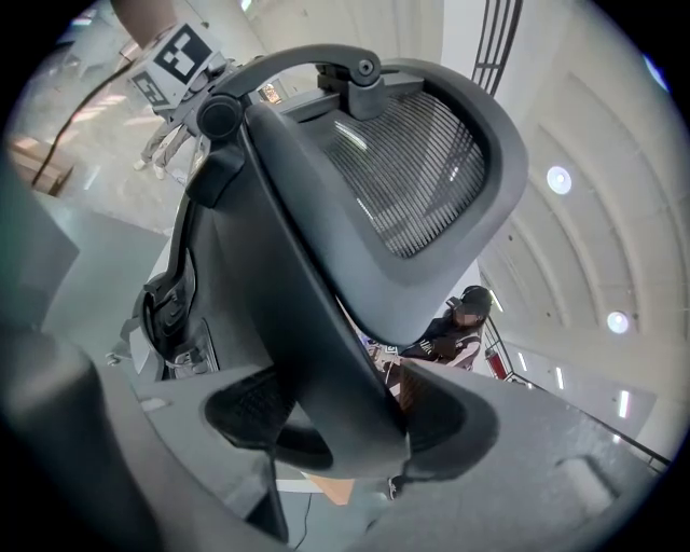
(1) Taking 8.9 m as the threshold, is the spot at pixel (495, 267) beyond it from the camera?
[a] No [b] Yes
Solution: a
